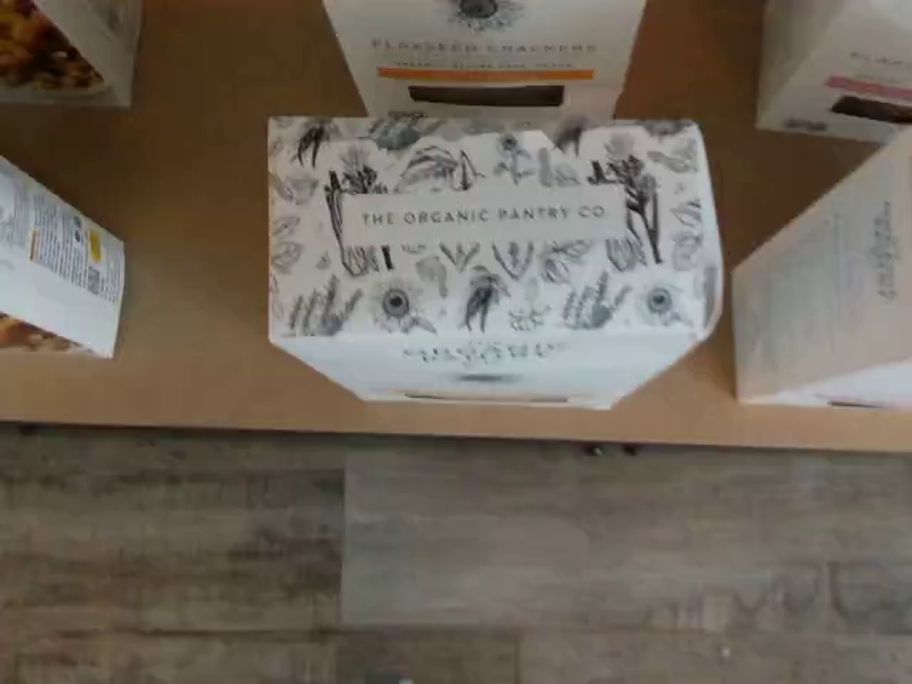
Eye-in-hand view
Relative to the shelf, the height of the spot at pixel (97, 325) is 24 mm.
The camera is 412 mm above the shelf.
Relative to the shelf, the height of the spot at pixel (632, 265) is 188 mm.
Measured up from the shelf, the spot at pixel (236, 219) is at 0 mm.
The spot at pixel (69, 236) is 60 mm above the shelf.
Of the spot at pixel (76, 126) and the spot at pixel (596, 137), the spot at pixel (76, 126) is lower.
